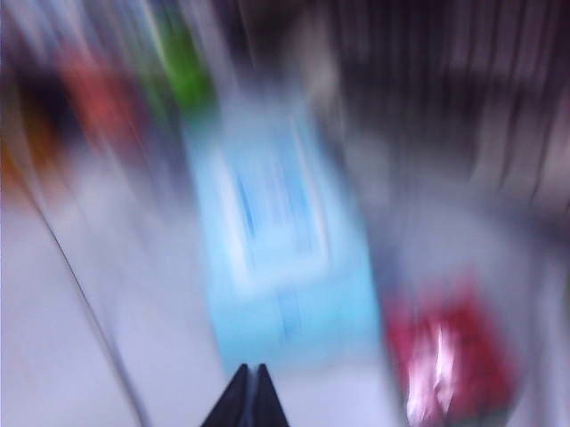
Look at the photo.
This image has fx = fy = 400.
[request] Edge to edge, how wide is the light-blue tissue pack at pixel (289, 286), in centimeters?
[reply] around 13.6 cm
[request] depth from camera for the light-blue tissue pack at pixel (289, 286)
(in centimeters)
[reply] around 29.0 cm
